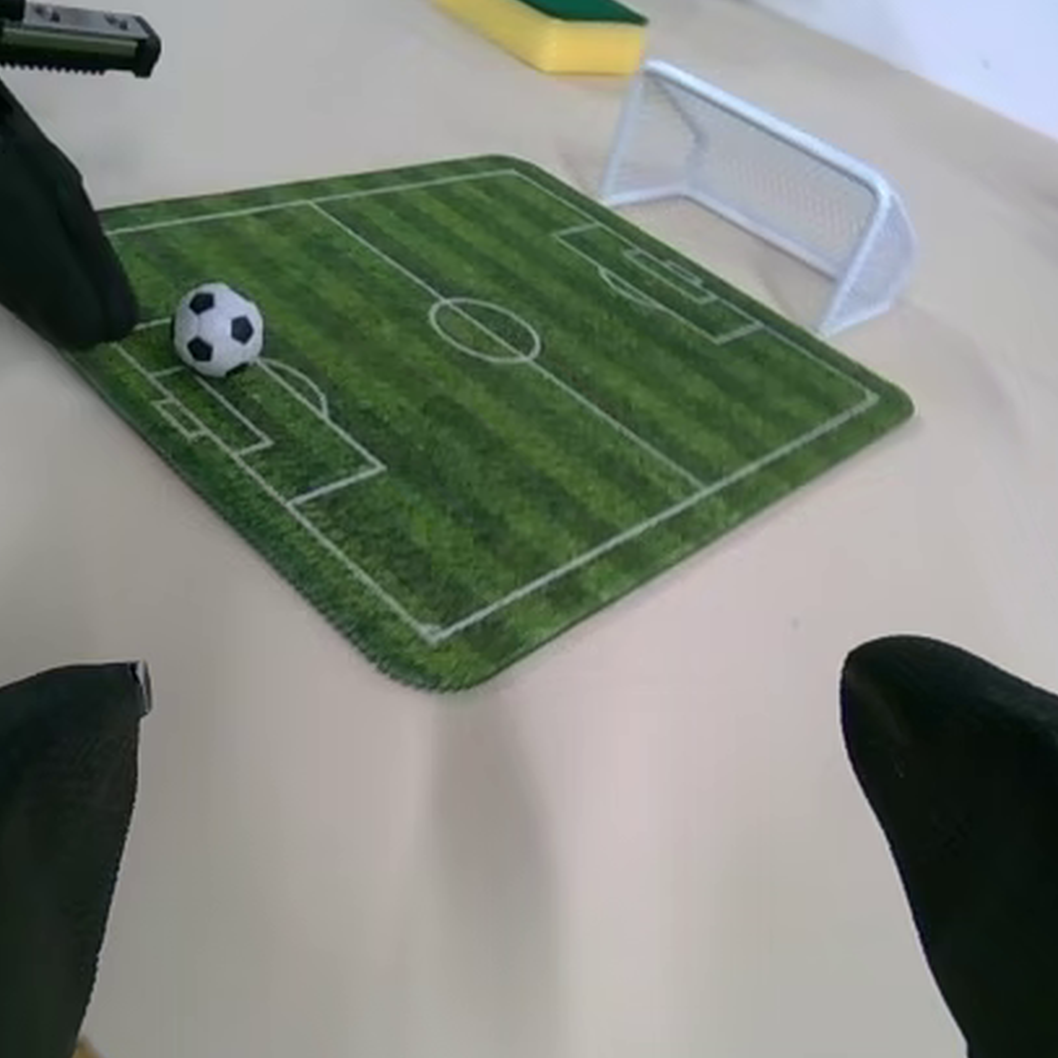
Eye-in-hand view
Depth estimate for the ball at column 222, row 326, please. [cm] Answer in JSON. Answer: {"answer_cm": 24.8}
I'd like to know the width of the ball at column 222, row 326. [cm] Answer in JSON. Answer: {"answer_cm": 2.2}
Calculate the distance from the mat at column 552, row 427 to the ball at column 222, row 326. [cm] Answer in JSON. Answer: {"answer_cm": 9.1}
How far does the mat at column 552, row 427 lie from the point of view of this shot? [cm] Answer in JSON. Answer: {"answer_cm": 27.9}
